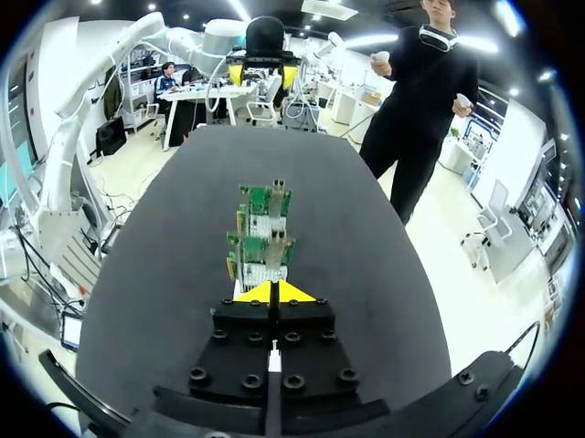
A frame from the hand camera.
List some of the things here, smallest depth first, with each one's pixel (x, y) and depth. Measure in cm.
1. white desk: [229, 92], 173.9 cm
2. white office chair: [153, 112], 219.4 cm
3. white office chair: [261, 109], 232.5 cm
4. white desk: [363, 110], 260.1 cm
5. white desk: [345, 102], 330.8 cm
6. white desk: [325, 90], 451.2 cm

